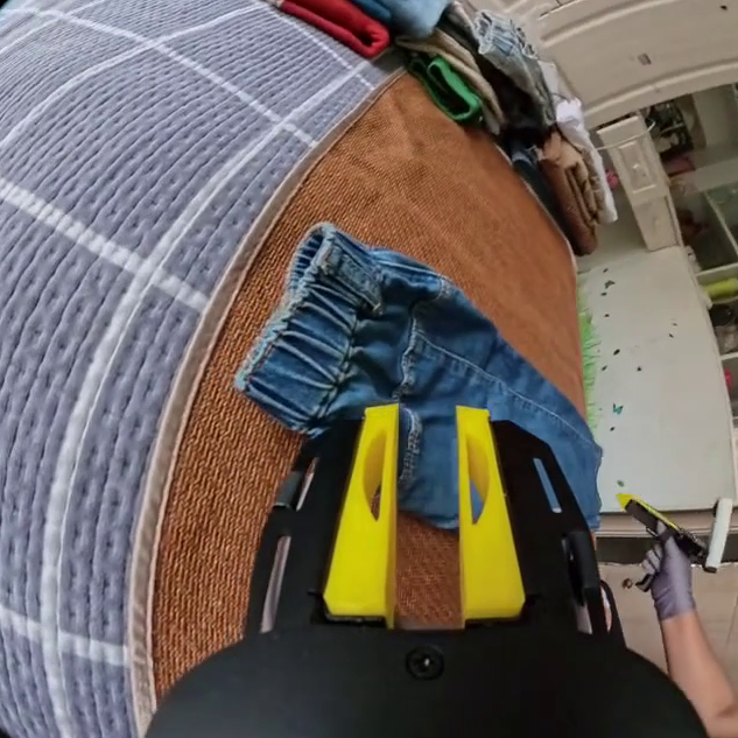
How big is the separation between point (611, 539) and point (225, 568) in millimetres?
2556

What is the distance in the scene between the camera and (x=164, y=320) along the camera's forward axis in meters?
0.213

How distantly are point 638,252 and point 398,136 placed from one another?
2521mm

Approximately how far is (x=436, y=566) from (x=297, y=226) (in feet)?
1.186

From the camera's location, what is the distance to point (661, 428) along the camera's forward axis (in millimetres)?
1389

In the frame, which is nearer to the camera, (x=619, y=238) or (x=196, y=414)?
(x=196, y=414)

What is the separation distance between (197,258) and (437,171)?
17.39 inches

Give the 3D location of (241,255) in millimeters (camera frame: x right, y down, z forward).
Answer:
(-108, -95, 261)

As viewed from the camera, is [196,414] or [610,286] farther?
[610,286]

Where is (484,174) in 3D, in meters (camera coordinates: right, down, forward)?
(0.235, -0.440, 0.633)

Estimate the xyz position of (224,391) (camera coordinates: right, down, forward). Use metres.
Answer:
(-0.106, 0.014, 0.231)

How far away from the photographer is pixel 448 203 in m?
0.507

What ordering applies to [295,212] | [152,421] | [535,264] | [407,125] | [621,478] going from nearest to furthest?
[152,421] < [295,212] < [407,125] < [535,264] < [621,478]

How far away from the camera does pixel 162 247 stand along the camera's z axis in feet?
0.725

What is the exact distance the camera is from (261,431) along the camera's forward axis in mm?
240

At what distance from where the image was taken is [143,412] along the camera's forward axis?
191 millimetres

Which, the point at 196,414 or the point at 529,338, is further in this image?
the point at 529,338

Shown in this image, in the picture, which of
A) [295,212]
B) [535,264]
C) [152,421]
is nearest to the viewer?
[152,421]

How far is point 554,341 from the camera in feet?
2.185

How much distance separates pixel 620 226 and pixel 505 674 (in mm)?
3115

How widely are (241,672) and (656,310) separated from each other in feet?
8.478

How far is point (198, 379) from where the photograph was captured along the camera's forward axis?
0.716 ft

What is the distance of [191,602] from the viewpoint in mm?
169
